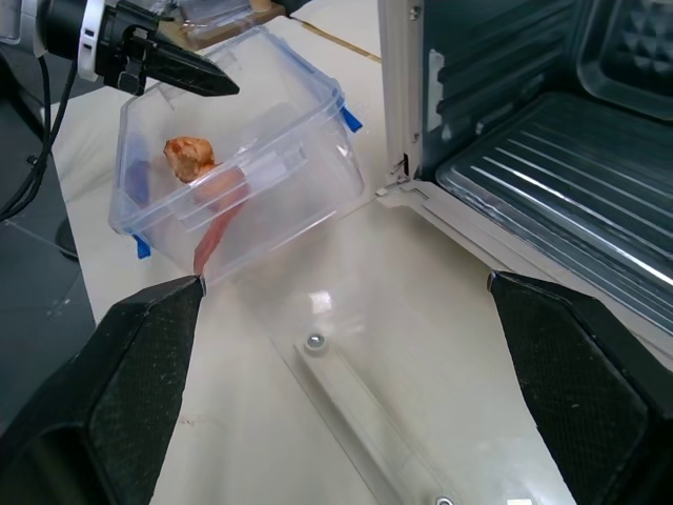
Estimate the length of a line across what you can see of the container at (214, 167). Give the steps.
Real span: about 15.8 cm
Edge pixels: (114, 228), (340, 92)
Apparent span = sqrt((340 - 114)^2 + (228 - 92)^2) = 264 px
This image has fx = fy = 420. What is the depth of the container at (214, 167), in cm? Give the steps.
Depth = focal length * real span / apparent span = 420 * 15.8 / 264 = 25.1 cm
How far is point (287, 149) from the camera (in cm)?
25.2
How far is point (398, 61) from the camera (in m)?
0.24
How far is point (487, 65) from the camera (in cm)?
27.4
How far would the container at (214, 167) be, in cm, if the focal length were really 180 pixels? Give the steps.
Depth = focal length * real span / apparent span = 180 * 15.8 / 264 = 10.8 cm
